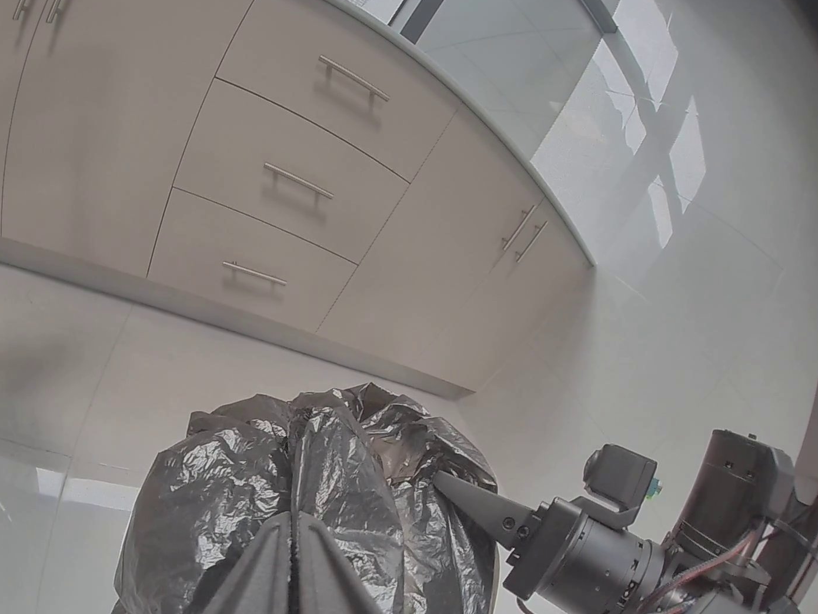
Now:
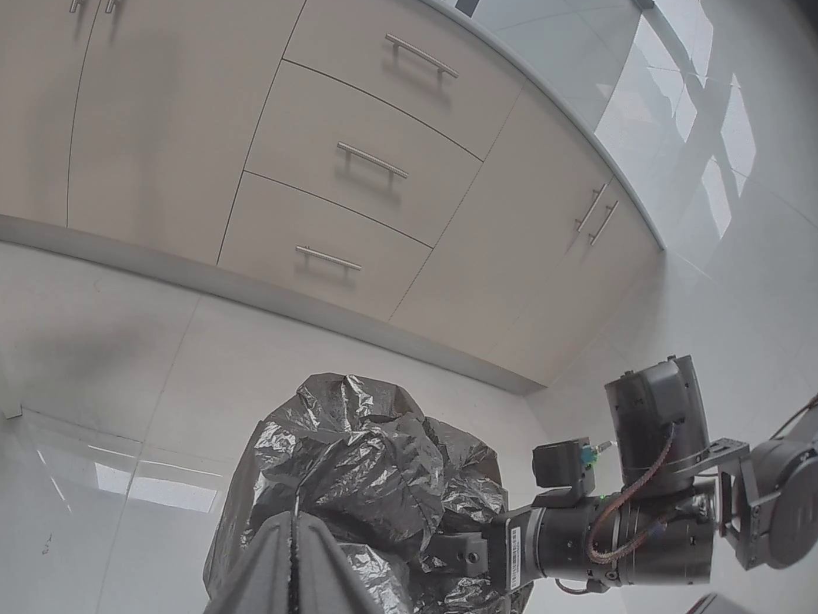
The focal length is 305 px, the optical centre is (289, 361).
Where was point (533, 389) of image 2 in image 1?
[462, 394]
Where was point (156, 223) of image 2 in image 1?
[88, 235]
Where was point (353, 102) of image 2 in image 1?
[283, 122]
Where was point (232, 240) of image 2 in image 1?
[161, 254]
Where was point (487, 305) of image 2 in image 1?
[412, 318]
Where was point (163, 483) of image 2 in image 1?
[90, 494]
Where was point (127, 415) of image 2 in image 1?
[57, 429]
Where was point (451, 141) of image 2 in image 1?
[378, 163]
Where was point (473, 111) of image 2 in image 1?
[402, 134]
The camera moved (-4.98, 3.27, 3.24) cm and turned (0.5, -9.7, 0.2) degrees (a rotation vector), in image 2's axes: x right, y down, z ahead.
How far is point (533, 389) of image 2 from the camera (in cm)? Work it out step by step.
Same point in image 1: (462, 394)
Lens distortion: too large to triangulate
Depth by eye ≈ 103.1 cm
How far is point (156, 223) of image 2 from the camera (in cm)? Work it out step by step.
Same point in image 1: (88, 235)
Lens distortion: too large to triangulate
Depth by eye ≈ 59.5 cm
